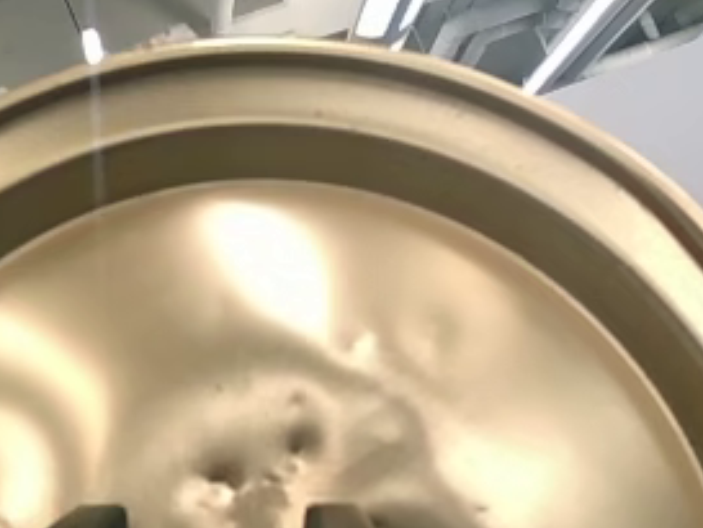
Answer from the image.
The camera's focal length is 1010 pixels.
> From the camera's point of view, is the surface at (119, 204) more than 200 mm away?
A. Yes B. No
B. No
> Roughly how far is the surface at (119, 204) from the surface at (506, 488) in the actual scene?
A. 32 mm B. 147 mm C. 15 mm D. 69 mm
D. 69 mm
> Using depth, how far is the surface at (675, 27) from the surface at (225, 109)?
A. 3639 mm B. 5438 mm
A. 3639 mm
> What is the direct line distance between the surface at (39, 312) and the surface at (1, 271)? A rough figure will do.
9 mm
